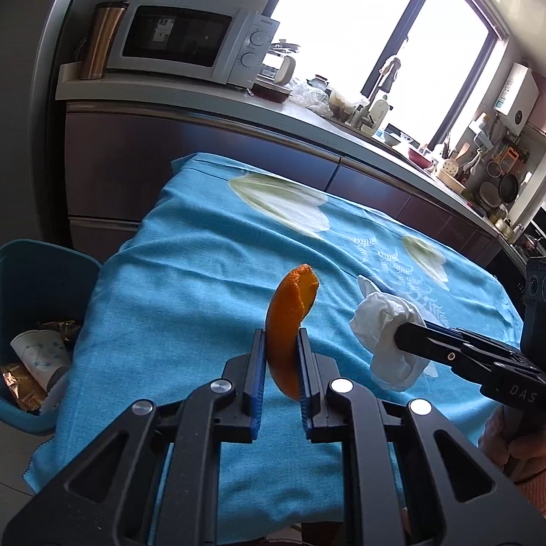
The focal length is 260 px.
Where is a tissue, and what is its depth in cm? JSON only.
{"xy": [384, 336], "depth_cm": 15.0}
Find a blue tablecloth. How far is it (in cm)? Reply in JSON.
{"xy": [191, 294], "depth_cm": 19.3}
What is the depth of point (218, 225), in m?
0.263
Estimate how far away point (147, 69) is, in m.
0.469
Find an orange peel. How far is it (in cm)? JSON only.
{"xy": [288, 318], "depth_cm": 11.5}
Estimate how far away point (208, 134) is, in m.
0.510
